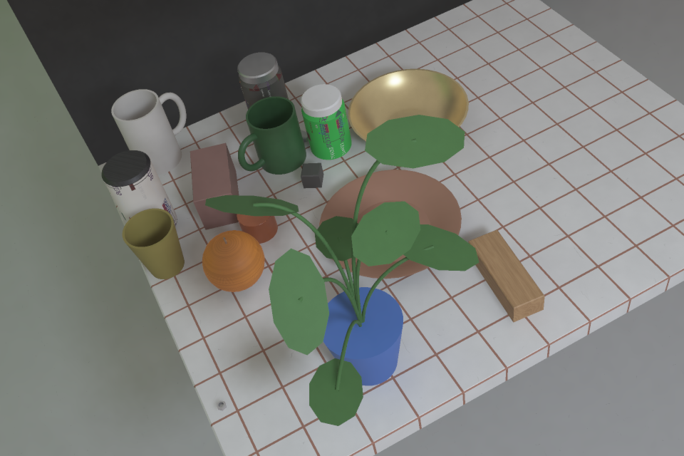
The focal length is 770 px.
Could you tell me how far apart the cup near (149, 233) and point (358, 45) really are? Close to 66.5 cm.
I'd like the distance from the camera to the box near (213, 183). I'd say 104.6 cm.
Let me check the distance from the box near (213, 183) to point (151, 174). About 8.6 cm, straight-line.
